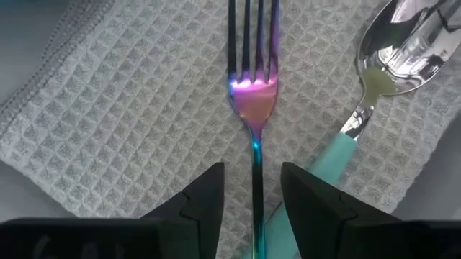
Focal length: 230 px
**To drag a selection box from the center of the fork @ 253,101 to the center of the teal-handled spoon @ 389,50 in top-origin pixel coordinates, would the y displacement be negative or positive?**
negative

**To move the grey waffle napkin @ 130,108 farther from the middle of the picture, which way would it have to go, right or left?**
left

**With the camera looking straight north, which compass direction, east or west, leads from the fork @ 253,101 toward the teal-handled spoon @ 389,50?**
east

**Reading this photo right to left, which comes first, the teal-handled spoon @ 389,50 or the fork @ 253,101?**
the teal-handled spoon

